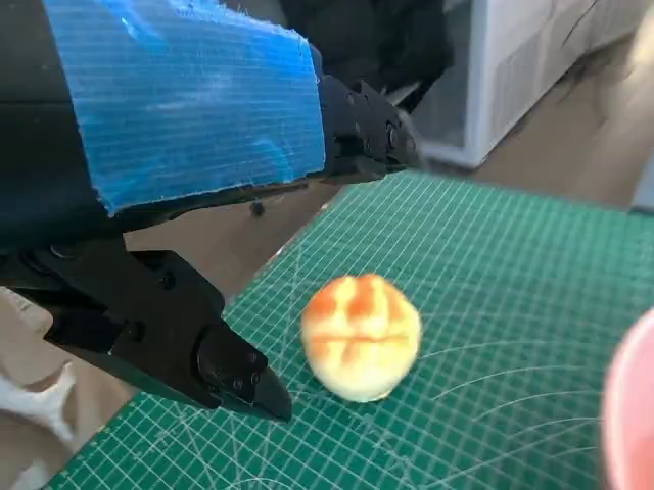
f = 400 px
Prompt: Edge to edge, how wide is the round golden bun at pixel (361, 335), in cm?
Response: About 7.6 centimetres.

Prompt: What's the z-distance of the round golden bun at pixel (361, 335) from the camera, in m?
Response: The round golden bun at pixel (361, 335) sits about 0.233 metres away.

